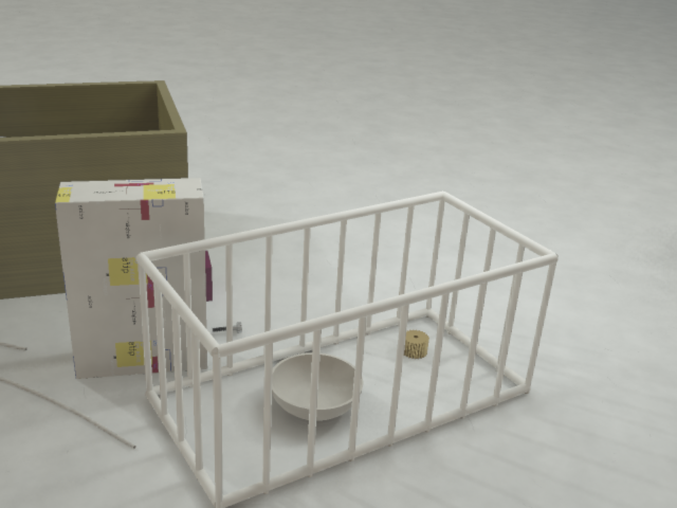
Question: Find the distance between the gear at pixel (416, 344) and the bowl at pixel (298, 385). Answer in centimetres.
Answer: 15.9 centimetres

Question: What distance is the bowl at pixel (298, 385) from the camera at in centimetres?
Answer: 88.7 centimetres

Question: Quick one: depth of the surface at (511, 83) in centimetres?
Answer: 220.5 centimetres

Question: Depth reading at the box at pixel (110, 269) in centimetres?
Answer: 82.8 centimetres

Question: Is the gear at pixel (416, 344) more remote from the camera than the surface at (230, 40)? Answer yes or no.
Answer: No

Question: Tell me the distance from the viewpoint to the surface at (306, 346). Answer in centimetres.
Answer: 95.0 centimetres

